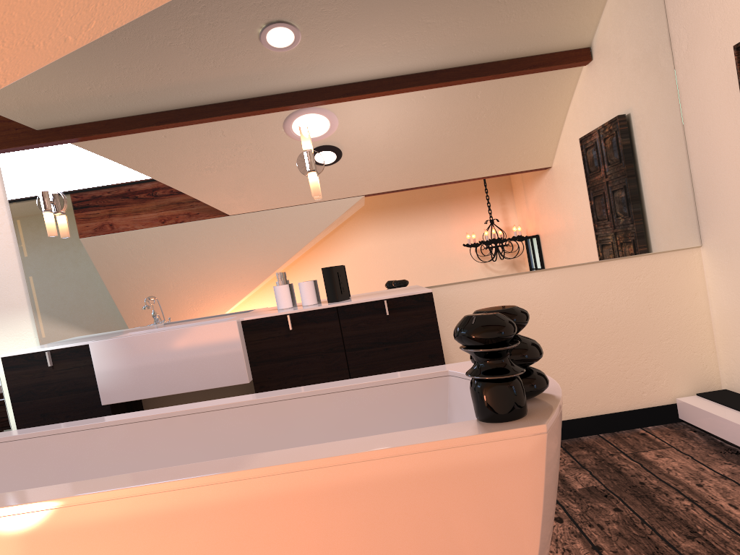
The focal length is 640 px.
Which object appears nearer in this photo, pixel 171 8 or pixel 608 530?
pixel 608 530

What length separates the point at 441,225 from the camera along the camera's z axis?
3.07m

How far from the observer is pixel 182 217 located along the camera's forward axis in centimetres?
305

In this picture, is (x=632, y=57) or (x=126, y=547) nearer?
(x=126, y=547)

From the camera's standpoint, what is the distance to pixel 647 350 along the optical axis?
3128mm

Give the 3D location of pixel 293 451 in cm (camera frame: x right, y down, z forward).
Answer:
(-15, 28, 123)

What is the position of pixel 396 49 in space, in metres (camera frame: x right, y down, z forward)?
(0.13, -1.21, 3.05)

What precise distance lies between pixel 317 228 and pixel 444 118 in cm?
80

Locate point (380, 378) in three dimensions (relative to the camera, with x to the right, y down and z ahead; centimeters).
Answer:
(3, 22, 188)

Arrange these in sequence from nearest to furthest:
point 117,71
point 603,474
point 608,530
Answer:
1. point 608,530
2. point 603,474
3. point 117,71

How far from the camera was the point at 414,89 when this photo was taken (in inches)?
120

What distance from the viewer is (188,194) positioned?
3047 mm

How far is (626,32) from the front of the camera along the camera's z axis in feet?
10.0

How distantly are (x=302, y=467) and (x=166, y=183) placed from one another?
2.24 meters

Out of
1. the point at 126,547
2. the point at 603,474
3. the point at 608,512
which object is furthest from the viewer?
the point at 603,474

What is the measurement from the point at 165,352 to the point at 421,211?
133 cm

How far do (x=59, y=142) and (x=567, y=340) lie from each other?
2610 mm

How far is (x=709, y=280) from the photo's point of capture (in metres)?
3.08

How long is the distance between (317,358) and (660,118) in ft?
6.54

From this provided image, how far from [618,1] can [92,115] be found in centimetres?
256

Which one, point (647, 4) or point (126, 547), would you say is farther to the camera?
point (647, 4)

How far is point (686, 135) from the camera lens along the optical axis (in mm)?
3057

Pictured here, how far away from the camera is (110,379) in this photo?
8.69ft
